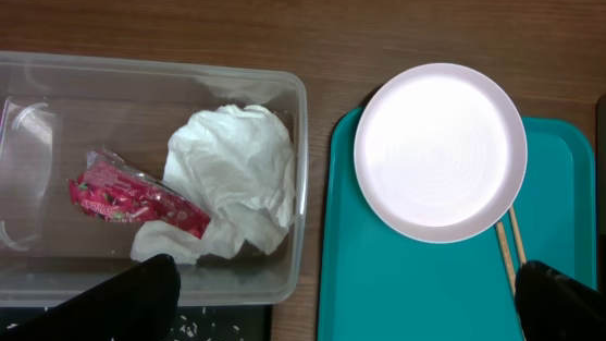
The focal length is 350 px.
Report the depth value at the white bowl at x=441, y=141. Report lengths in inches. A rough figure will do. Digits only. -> 15
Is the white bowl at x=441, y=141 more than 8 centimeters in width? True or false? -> true
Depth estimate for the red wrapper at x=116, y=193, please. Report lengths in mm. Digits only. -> 326
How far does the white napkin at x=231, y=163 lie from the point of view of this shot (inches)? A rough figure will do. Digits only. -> 14
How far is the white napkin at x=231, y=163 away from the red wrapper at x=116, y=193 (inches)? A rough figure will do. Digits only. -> 4
